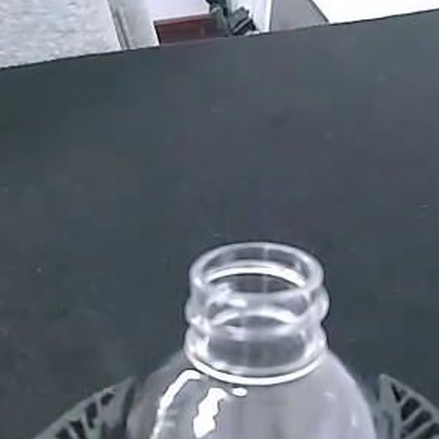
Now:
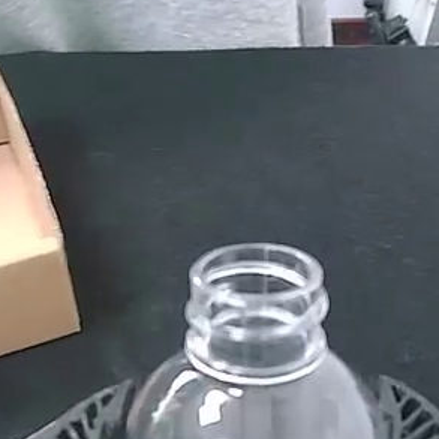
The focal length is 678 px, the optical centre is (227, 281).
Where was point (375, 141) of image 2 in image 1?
[198, 135]
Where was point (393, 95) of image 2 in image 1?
[212, 88]
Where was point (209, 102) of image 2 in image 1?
[29, 117]
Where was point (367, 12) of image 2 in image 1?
[211, 8]
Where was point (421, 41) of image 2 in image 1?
[262, 30]
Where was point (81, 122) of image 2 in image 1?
out of view
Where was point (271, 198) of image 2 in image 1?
[101, 205]
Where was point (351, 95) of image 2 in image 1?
[171, 93]
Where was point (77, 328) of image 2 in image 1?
out of view
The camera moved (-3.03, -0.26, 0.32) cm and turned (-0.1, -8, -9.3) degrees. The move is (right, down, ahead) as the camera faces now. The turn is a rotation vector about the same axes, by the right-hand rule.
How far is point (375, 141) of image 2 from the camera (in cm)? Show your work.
Same point in image 1: (198, 135)
Lens distortion: small
Without the rotation = (198, 135) rotated by (0.1, 8, 9.3) degrees = (317, 138)
Parallax in x = 317 - 375 = -58 px
Pixels from centre = 317 - 227 = 90 px
Depth = (focal length * move right - pixels from centre * move ahead) / parallax = (678 * (-3.03) - 90 * 0.32) / (-58) = (-2054.34 - 28.8) / (-58) = -2083.14 / (-58) = 35.9 cm
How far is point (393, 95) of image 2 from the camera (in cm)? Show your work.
Same point in image 1: (212, 88)
Lens distortion: small
Without the rotation = (212, 88) rotated by (0.1, 8, 9.3) degrees = (339, 93)
Parallax in x = 339 - 393 = -54 px
Pixels from centre = 339 - 227 = 112 px
Depth = (focal length * move right - pixels from centre * move ahead) / parallax = (678 * (-3.03) - 112 * 0.32) / (-54) = (-2054.34 - 35.84) / (-54) = -2090.18 / (-54) = 38.7 cm
